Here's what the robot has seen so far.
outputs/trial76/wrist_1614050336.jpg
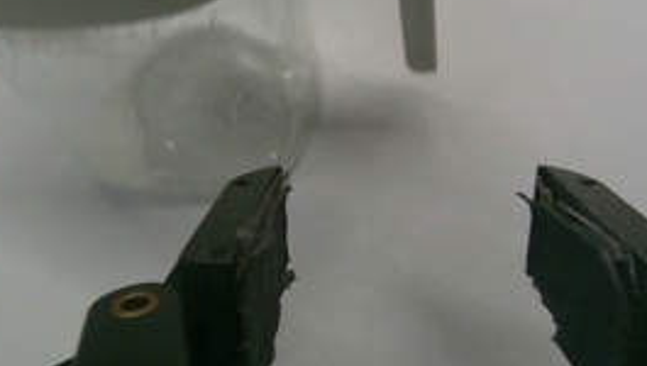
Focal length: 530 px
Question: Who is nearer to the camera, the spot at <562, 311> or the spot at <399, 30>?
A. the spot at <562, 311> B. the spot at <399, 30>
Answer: A. the spot at <562, 311>

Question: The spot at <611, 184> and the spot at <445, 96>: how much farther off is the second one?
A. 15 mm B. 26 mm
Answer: B. 26 mm

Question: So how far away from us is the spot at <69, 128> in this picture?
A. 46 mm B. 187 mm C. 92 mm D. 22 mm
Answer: B. 187 mm

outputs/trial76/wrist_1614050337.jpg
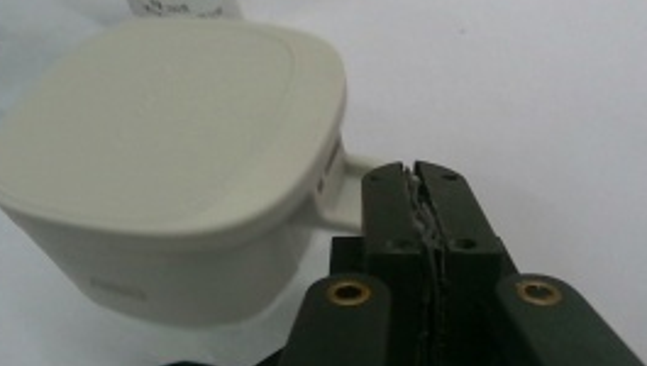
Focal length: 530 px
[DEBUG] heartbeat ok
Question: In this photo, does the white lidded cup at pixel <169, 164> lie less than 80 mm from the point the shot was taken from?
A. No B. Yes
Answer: A. No

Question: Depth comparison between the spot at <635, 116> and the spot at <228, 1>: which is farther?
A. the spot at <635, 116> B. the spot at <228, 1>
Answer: B. the spot at <228, 1>

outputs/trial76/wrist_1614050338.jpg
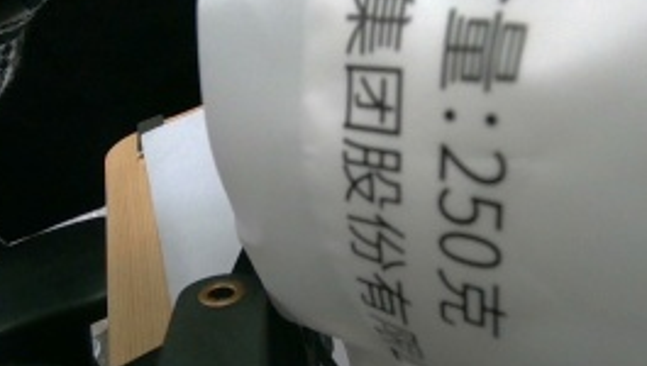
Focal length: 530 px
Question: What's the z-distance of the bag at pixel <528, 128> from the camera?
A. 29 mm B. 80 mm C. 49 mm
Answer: C. 49 mm

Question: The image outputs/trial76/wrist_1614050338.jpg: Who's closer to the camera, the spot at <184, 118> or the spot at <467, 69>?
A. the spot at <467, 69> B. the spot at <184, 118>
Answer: A. the spot at <467, 69>

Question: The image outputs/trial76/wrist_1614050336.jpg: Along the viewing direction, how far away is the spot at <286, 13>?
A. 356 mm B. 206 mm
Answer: B. 206 mm

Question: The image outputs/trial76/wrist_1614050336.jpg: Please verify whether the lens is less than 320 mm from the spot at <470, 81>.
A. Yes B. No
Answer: A. Yes

